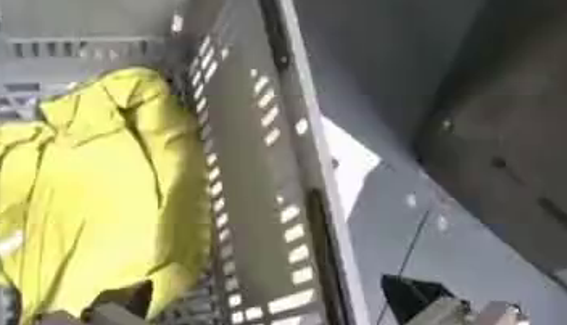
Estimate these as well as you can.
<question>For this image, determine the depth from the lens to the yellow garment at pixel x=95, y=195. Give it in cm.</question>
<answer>The camera sees the yellow garment at pixel x=95, y=195 at a depth of 50.9cm.</answer>
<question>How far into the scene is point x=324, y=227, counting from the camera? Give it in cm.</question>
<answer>From the viewpoint of this photo, point x=324, y=227 is 38.9cm away.</answer>
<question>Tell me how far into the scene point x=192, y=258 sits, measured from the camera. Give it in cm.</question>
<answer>Point x=192, y=258 appears at a camera distance of 55.0cm.</answer>
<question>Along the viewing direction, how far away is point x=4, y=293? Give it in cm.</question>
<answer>Looking through the camera, point x=4, y=293 is about 49.7cm away.</answer>
